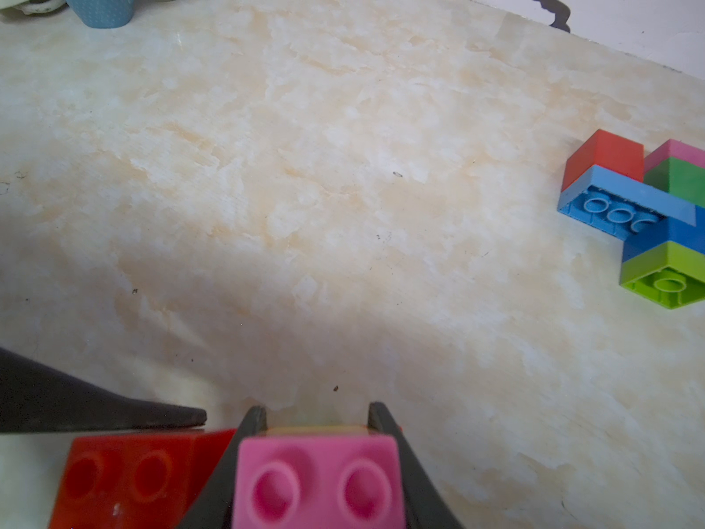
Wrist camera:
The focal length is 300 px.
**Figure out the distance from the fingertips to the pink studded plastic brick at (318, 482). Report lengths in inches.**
I estimate 1.7 inches.

